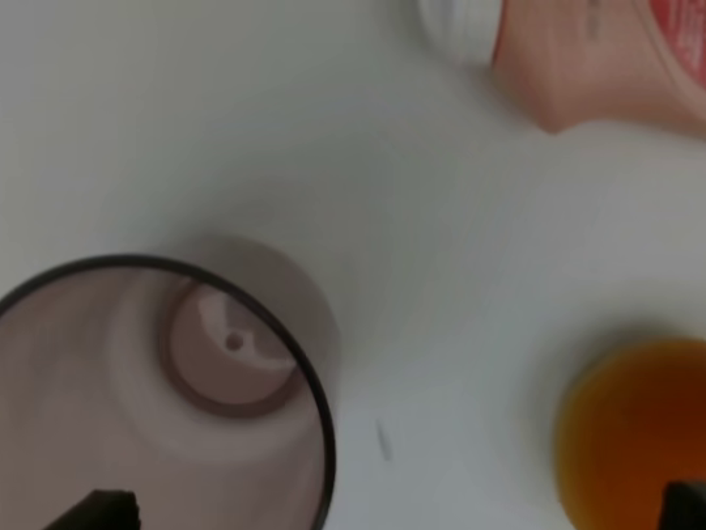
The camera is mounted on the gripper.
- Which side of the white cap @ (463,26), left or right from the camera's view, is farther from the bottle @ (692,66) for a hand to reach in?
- Left.
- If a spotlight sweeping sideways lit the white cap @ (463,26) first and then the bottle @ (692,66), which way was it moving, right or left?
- Right.
